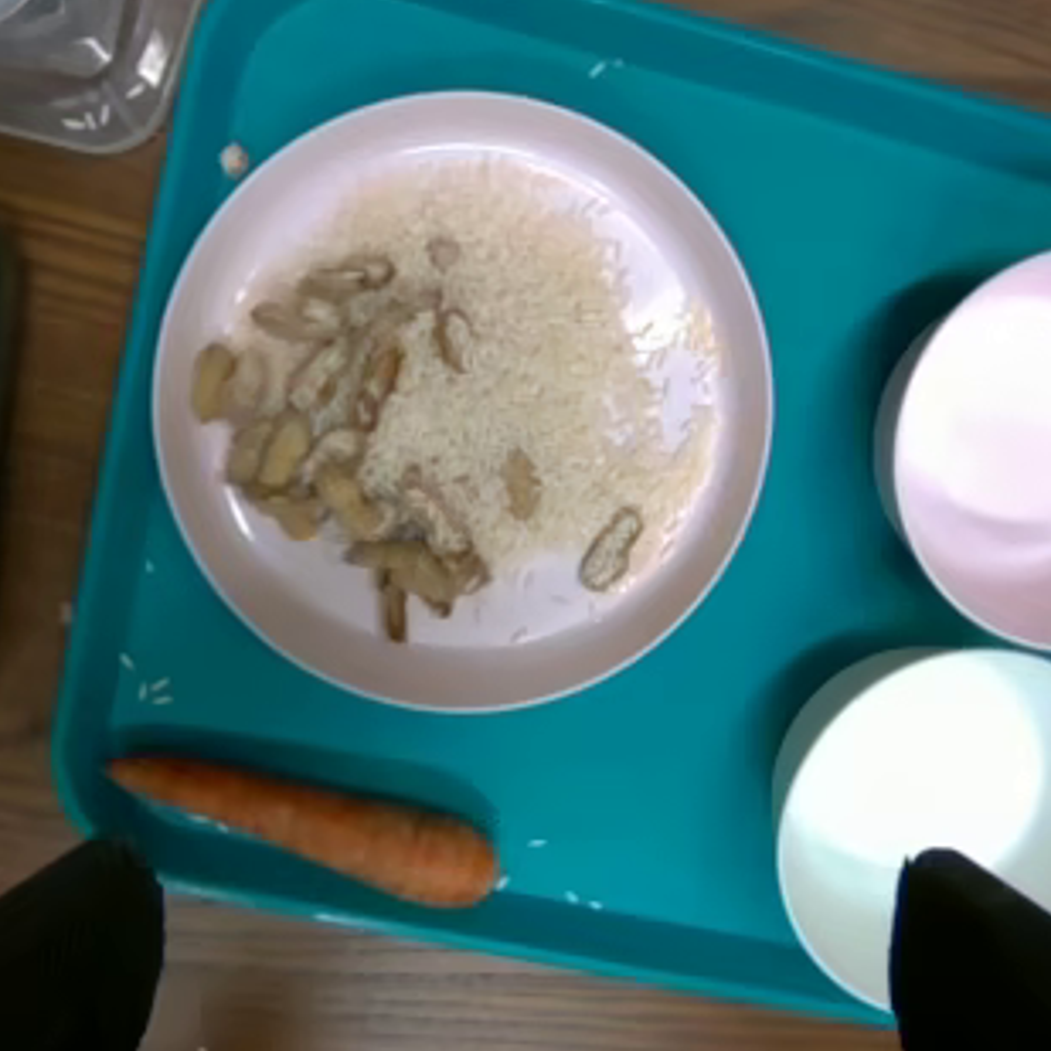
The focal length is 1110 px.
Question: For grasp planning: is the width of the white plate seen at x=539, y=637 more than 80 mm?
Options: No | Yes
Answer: Yes

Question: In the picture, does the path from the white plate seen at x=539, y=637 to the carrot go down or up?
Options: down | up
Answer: down

